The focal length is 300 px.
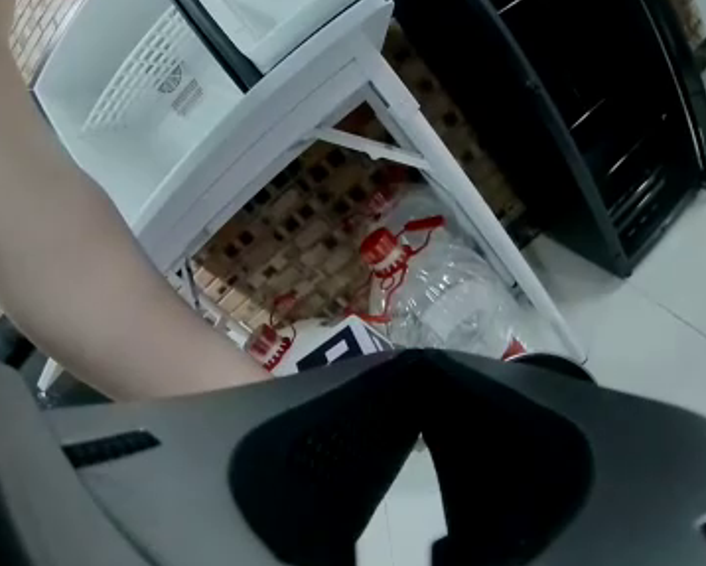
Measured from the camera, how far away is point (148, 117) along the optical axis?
60.7 cm

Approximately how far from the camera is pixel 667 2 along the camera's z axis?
19.3 centimetres

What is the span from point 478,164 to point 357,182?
36.2cm

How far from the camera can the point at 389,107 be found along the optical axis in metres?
0.310

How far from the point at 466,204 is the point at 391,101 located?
0.560 ft

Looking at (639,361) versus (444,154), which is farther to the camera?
(639,361)

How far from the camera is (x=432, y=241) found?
19.24 inches

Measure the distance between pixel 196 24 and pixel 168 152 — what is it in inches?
16.18

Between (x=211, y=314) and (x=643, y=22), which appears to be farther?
(x=211, y=314)

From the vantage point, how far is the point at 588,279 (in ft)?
2.026

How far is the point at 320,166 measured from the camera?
0.798 metres

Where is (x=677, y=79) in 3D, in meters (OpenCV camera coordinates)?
(0.656, -0.375, 0.284)

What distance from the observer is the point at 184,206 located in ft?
0.996

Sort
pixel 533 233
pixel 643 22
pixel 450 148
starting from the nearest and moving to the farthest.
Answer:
pixel 643 22, pixel 450 148, pixel 533 233

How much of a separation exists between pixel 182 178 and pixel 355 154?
617mm

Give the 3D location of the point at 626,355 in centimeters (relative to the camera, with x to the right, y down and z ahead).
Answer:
(52.0, 18.2, 45.3)

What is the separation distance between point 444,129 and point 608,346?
2.230ft

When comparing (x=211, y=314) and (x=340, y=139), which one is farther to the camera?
(x=211, y=314)

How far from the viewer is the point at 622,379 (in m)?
0.438

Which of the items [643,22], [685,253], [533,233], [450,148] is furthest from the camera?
[533,233]

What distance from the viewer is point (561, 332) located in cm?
47.9

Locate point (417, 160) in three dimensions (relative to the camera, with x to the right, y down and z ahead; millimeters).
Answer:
(94, -184, 417)

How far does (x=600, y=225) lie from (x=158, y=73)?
3.257 feet
